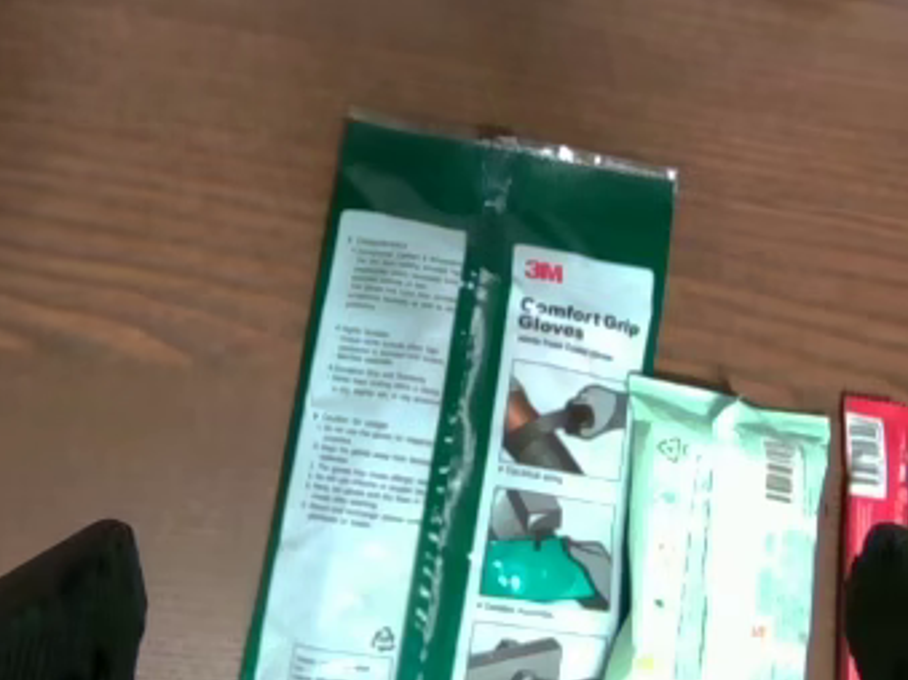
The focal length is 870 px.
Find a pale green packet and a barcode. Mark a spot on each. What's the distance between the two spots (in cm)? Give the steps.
Pale green packet: pixel (729, 459), depth ≈ 32.9 cm
Barcode: pixel (866, 435), depth ≈ 35.3 cm
Offset in the image plane ≈ 6.3 cm
Depth offset = 35.3 - 32.9 = 2.4 cm
Straight-line distance = √(offset in the image plane² + depth offset²) = √(6.3² + 2.4²) = 6.7 cm
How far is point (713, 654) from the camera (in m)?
0.306
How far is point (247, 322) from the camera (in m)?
0.338
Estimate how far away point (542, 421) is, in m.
0.333
